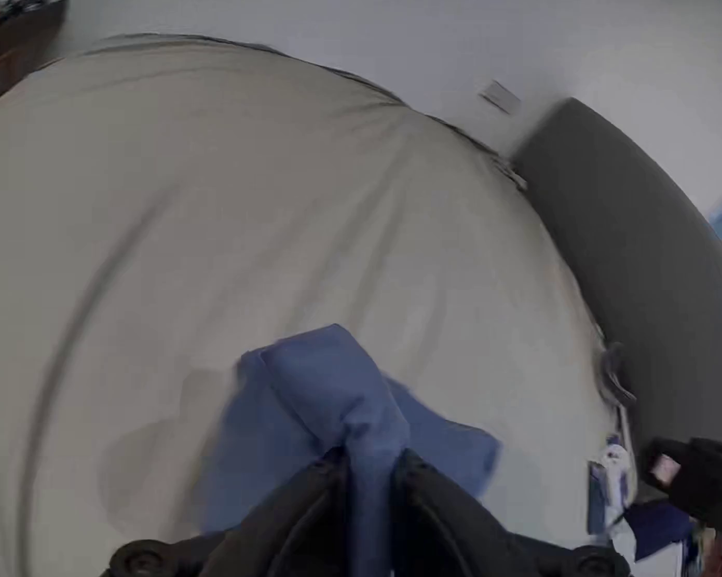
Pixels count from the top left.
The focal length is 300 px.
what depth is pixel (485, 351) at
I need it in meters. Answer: 0.413 meters.
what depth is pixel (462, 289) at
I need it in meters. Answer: 0.473 meters.
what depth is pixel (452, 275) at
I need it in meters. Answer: 0.484 meters.
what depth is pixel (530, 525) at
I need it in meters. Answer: 0.267 meters.
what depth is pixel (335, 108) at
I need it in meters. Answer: 0.717 meters.
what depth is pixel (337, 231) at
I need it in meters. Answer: 0.415 meters.
